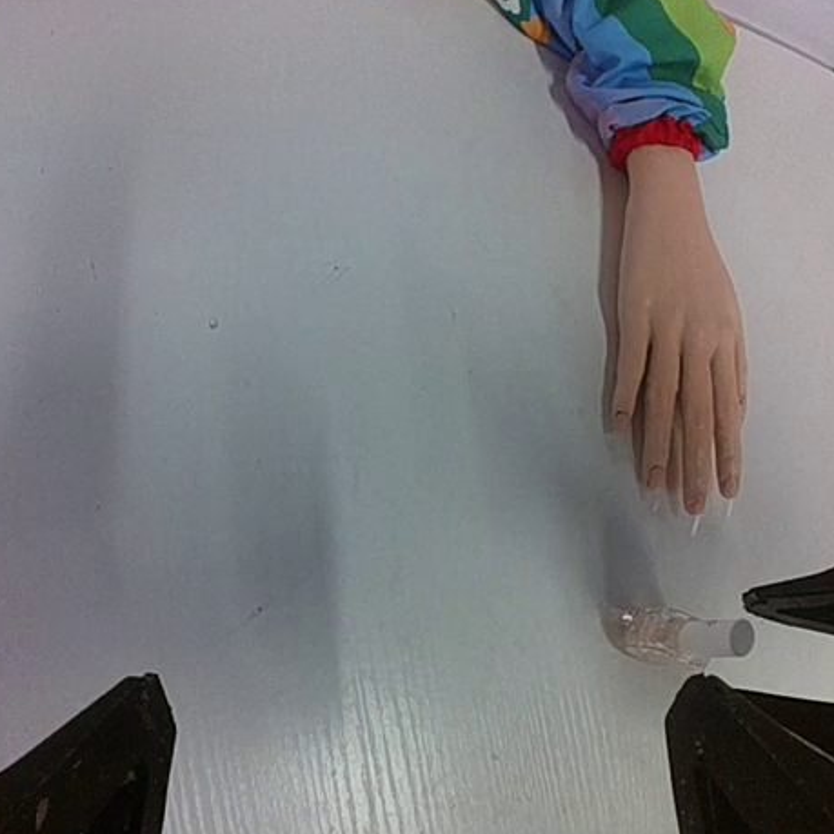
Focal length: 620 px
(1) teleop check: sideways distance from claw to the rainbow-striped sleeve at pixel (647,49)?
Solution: right by 13.4 centimeters
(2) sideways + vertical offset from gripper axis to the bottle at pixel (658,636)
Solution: right by 10.0 centimeters, down by 11.1 centimeters
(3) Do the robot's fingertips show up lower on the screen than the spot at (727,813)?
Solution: no
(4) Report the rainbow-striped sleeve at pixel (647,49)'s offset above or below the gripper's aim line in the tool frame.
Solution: up by 14.5 centimeters
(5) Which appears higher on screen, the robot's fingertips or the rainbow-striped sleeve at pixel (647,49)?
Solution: the rainbow-striped sleeve at pixel (647,49)
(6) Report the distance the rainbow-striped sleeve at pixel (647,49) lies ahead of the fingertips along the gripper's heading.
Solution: about 32.3 centimeters
